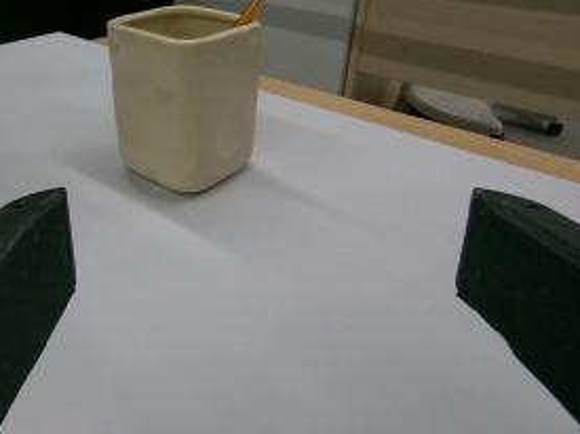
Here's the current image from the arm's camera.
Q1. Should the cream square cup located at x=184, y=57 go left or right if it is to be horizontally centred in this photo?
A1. Right

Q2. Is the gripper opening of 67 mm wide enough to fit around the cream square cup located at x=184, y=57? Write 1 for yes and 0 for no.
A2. 0

